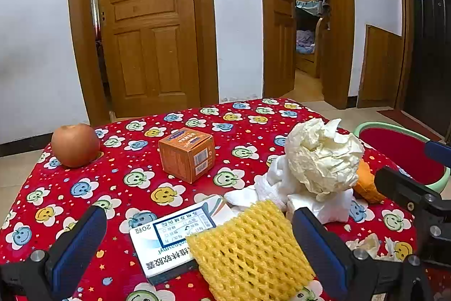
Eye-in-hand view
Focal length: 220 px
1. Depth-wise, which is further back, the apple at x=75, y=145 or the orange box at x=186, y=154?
The apple
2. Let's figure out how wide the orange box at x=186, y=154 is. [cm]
Around 6.8 cm
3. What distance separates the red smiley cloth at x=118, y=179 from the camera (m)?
Around 0.261 m
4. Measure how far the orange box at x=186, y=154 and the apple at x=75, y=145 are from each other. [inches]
Around 6.7 in
